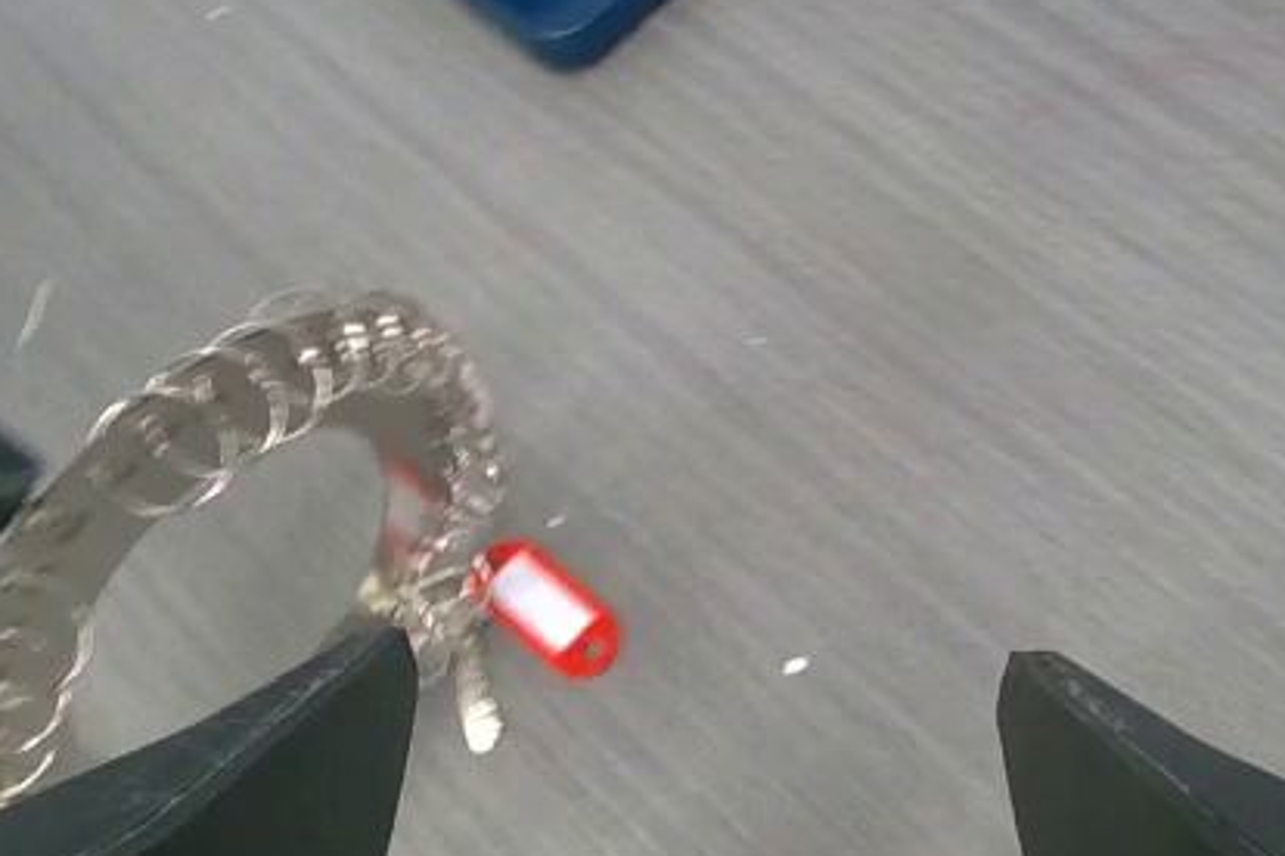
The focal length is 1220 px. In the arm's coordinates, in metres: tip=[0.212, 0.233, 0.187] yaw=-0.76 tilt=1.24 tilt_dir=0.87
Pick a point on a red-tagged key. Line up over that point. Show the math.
Red-tagged key: at (541, 603)
Where the gripper would land: (823, 832)
Gap right in the image ≈ -0.074 m
Gap up in the image ≈ 0.061 m
Image right, in the arm's axes = (cos(yaw), sin(yaw)) = (cos(-0.76), sin(-0.76)) = (0.725, -0.689)
Image up, in the arm's axes = (-sin(yaw), cos(yaw)) = (0.689, 0.725)
Move = gap right · image right + gap up · image up = -0.074 · (0.725, -0.689) + 0.061 · (0.689, 0.725) = (-0.012, 0.095) m
Goal = tip + move = (0.212, 0.233) + (-0.012, 0.095) = (0.200, 0.328) m
Distance to move = √((-0.012)² + 0.095²) = 0.096 m
Lined up already (within 0.02 m)? 0.096 ≥ 0.02, so no
